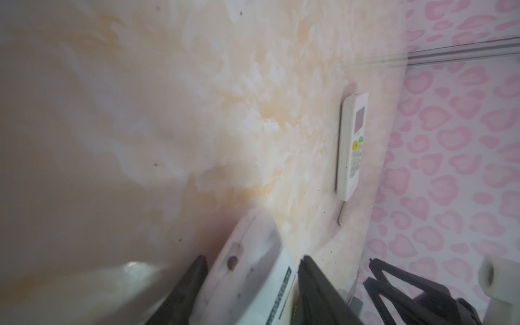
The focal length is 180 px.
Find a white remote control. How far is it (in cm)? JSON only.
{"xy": [354, 106], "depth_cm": 20.1}
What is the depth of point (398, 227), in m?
0.63
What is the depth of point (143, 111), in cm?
6.6
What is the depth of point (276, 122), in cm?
12.7
